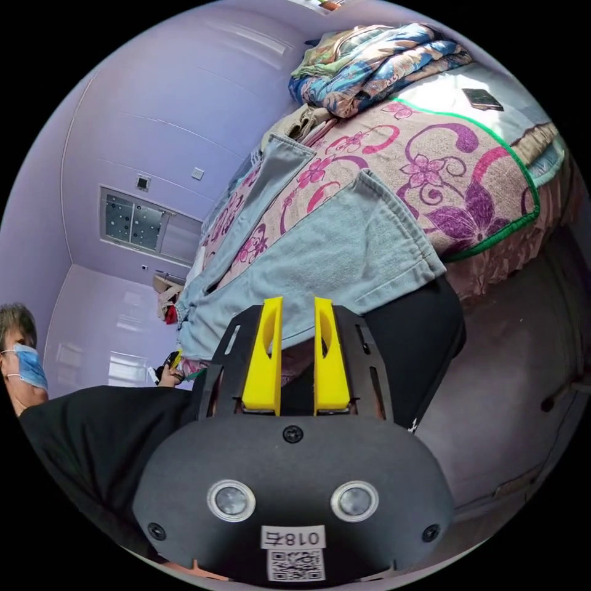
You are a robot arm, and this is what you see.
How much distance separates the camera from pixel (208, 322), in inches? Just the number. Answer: 24.4
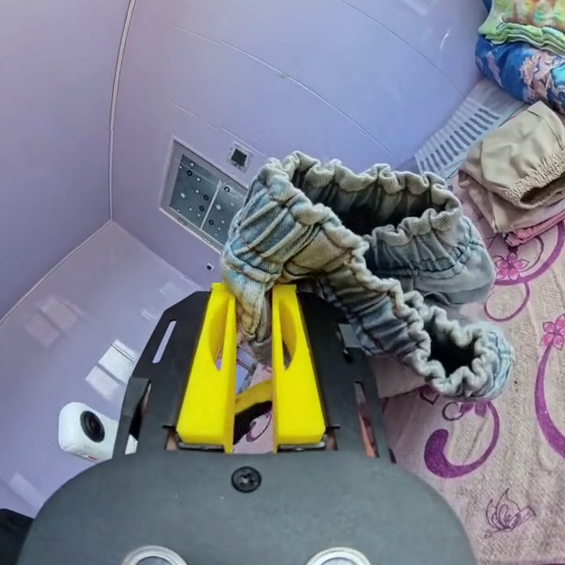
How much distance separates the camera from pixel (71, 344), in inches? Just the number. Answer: 83.7
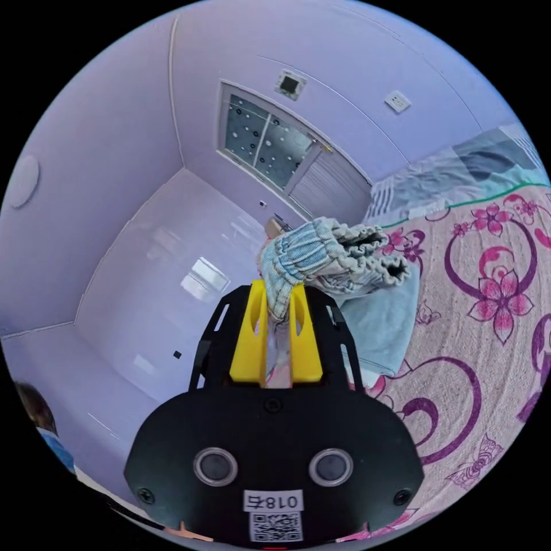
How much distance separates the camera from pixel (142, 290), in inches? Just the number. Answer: 73.9
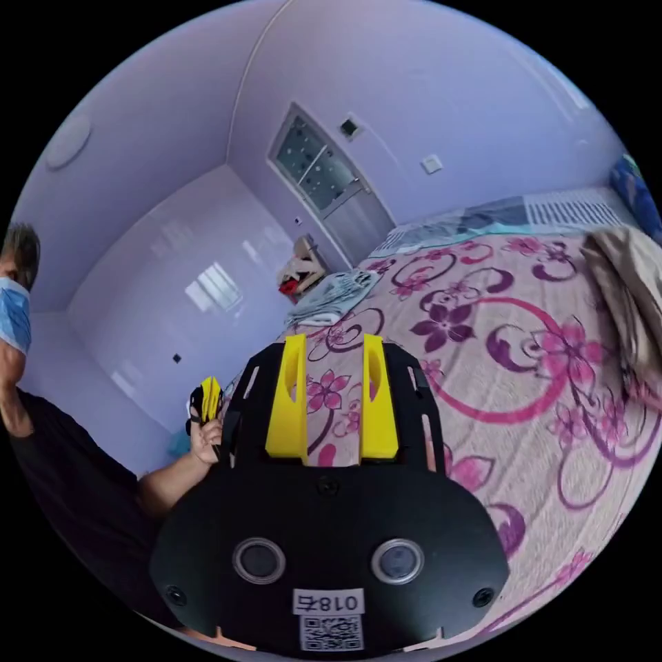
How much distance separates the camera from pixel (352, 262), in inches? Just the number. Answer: 86.0
